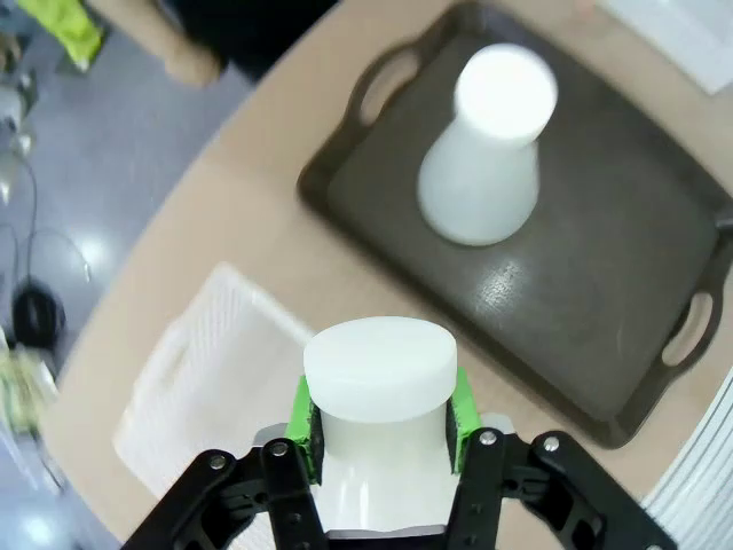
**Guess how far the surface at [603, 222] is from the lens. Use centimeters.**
I'd estimate 34.2 cm.

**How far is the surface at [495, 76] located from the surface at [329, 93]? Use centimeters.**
Somewhere around 24.0 cm.

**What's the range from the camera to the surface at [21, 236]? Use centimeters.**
About 144.9 cm from the camera.

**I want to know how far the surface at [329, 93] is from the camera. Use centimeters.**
Somewhere near 39.0 cm.

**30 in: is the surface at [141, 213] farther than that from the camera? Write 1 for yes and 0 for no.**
1

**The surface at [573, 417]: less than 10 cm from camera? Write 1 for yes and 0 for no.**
0

